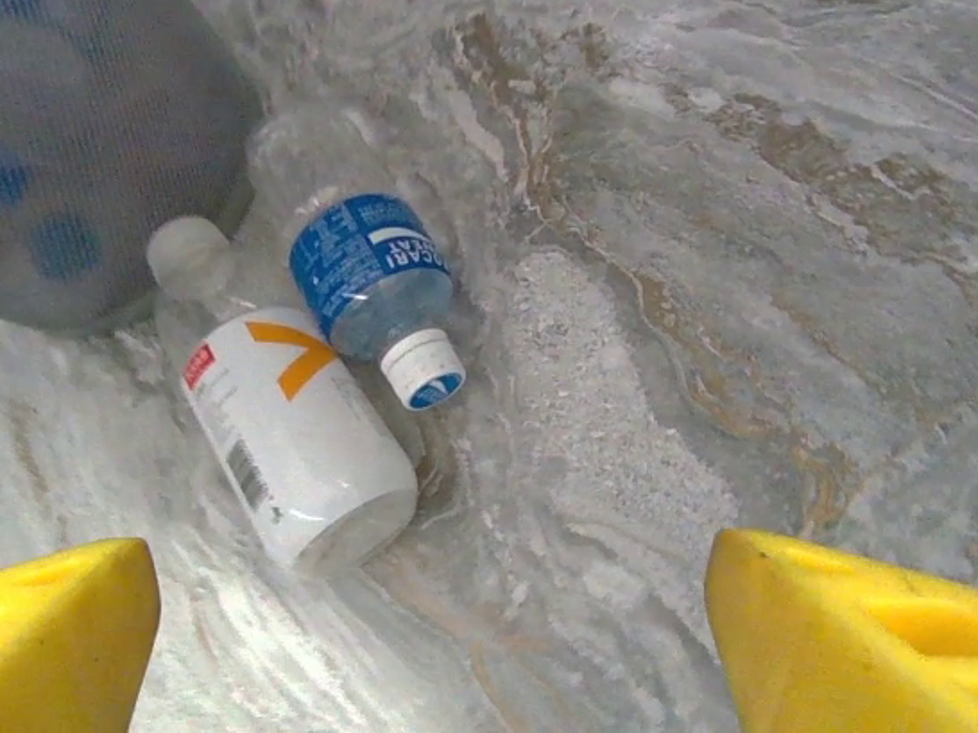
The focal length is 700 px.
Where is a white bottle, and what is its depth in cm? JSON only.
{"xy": [321, 474], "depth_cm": 25.7}
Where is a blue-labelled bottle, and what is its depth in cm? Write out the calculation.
Position in the image: (369, 267)
Opposite edges: (301, 290), (421, 225)
Span in pixels = sqrt((421 - 301)**2 + (290 - 225)**2) = 136 px
Physical span ~ 6.0 cm
Distance from the camera = focal length * physical span / span in pixels = 700 * 6.0 / 136 = 30.9 cm
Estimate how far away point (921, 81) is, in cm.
30.4
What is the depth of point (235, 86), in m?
0.41
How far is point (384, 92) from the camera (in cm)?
40.6
